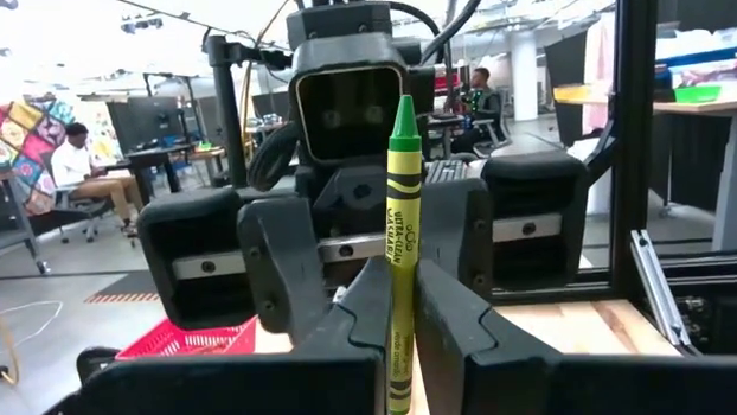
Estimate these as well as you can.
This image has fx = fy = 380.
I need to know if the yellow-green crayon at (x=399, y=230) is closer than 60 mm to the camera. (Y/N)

N

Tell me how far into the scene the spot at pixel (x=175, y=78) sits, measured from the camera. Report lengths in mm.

4797 mm

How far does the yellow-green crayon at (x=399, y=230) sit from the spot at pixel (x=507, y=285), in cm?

10.5 cm

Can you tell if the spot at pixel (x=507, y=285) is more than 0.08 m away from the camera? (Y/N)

Y

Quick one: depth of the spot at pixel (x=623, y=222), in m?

0.526 m

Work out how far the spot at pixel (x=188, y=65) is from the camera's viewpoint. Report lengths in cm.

488.1 cm

